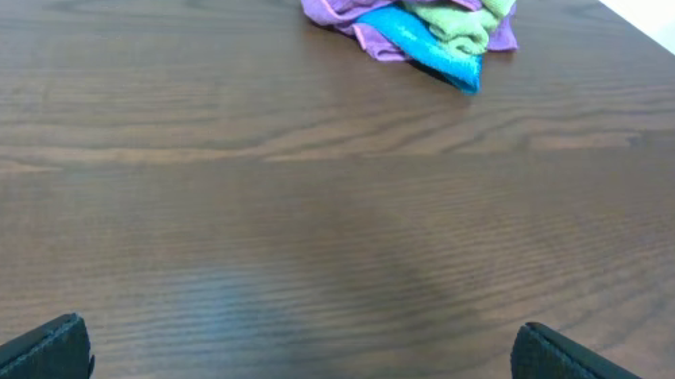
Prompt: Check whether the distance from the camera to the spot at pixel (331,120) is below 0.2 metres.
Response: No

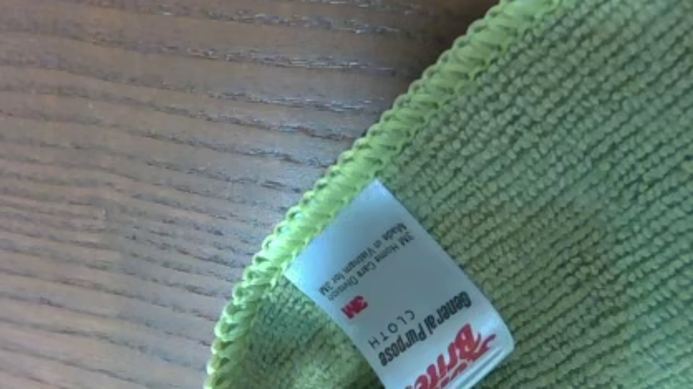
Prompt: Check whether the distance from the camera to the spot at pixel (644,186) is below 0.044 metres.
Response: No

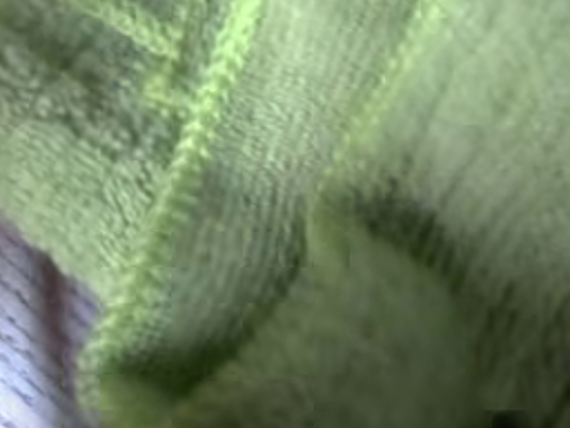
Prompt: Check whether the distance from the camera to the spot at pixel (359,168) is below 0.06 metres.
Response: No

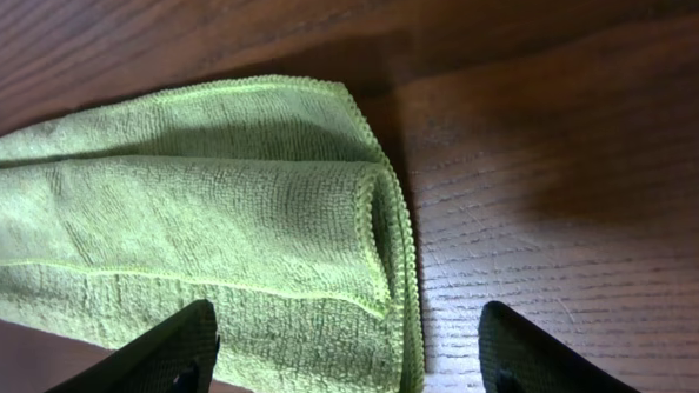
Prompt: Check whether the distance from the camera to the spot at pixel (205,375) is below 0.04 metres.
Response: No

